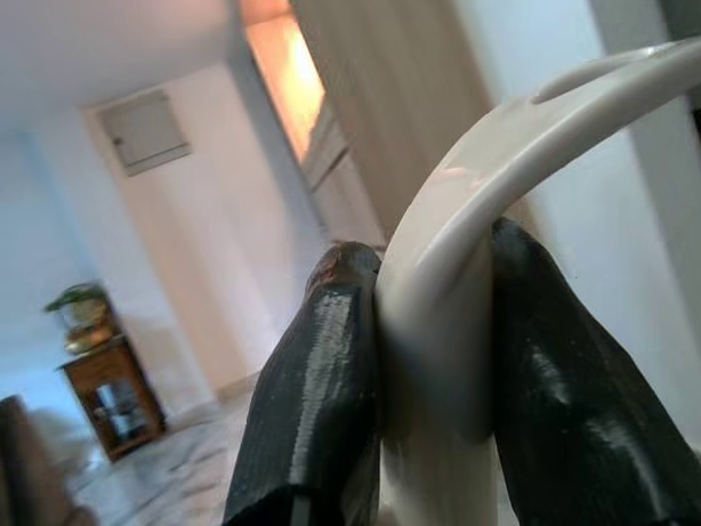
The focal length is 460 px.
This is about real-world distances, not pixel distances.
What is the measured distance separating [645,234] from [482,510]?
1067mm

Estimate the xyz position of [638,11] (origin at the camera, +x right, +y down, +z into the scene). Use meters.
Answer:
(0.561, -0.489, 0.876)

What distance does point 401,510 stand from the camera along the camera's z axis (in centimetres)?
8.7

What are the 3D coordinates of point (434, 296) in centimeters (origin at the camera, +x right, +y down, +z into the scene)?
(1.1, 0.4, 6.3)

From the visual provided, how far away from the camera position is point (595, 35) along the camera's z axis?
877mm

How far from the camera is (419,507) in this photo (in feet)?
0.28

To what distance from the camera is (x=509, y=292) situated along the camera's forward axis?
66mm

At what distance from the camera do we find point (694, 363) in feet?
3.21

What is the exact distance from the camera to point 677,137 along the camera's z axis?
2.939 ft

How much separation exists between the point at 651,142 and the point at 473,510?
3.371 ft

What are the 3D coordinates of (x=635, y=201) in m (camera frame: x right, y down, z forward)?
(0.595, -0.130, 0.947)

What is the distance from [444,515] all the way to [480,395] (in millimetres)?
28

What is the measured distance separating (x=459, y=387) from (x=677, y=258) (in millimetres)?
1078

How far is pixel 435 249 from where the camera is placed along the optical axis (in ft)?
0.20

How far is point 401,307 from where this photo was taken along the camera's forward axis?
6.5 centimetres

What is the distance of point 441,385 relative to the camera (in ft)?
0.23
